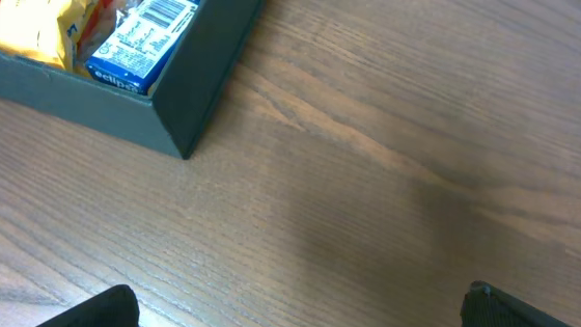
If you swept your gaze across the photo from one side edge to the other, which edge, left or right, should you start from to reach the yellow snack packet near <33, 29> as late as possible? Right
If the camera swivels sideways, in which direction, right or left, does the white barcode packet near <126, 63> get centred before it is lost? Left
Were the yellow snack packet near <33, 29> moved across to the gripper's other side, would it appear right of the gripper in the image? Yes
